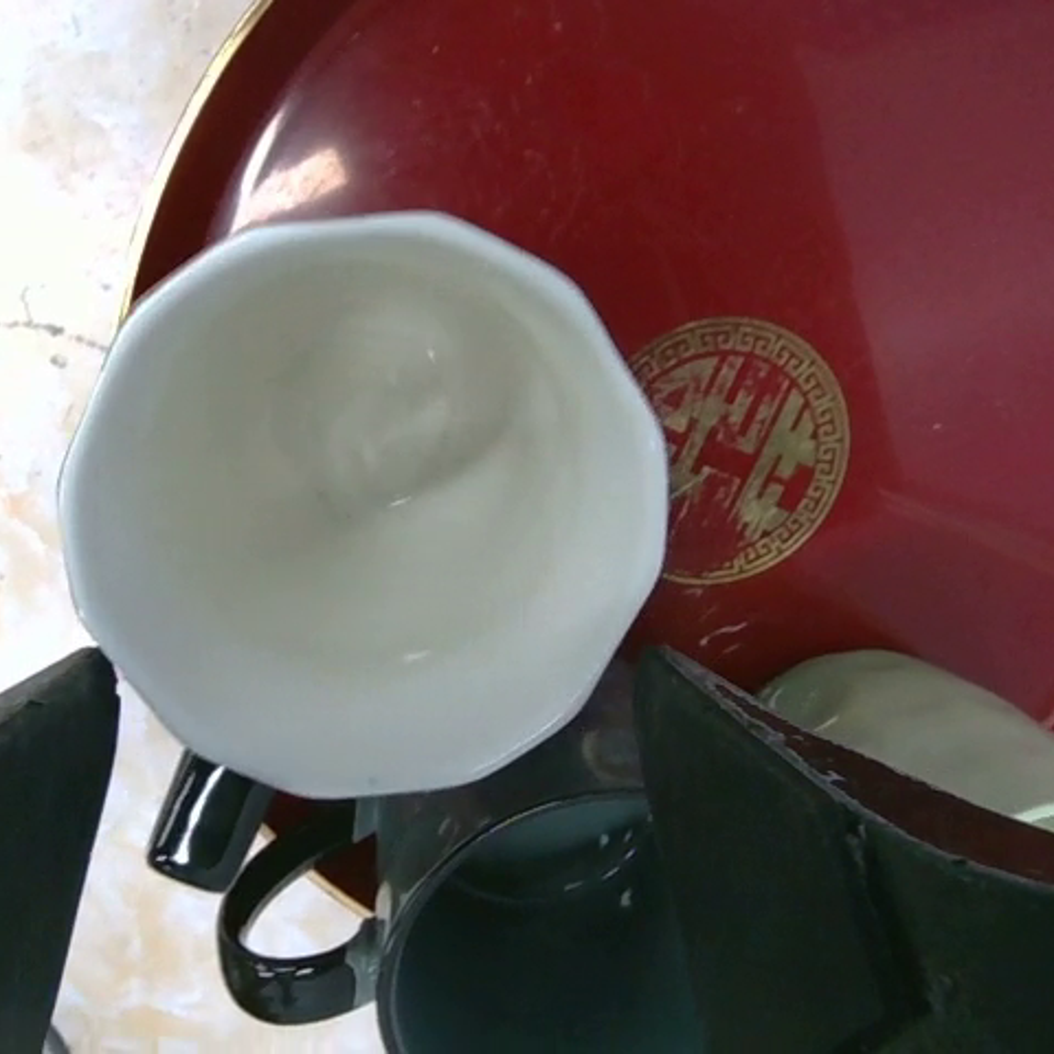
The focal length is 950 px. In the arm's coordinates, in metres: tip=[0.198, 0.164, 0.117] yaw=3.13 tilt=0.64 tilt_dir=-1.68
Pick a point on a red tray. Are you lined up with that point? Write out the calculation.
Red tray: pixel (932, 225)
Where the gripper would land if lowered vertically: (375, 664)
Error right in the image ≈ 0.145 m
Error up in the image ≈ 0.078 m
Image right, in the arm's axes = (cos(yaw), sin(yaw)) = (cos(3.13), sin(3.13)) = (-1.000, 0.012)
Image up, in the arm's axes = (-sin(yaw), cos(yaw)) = (-0.012, -1.000)
Move = error right · image right + error up · image up = 0.145 · (-1.000, 0.012) + 0.078 · (-0.012, -1.000) = (-0.146, -0.076) m
New position = tip + move = (0.198, 0.164) + (-0.146, -0.076) = (0.052, 0.088) m
Length of the move = √((-0.146)² + (-0.076)²) = 0.165 m
Lined up (within 0.02 m)? 0.165 ≥ 0.02, so no
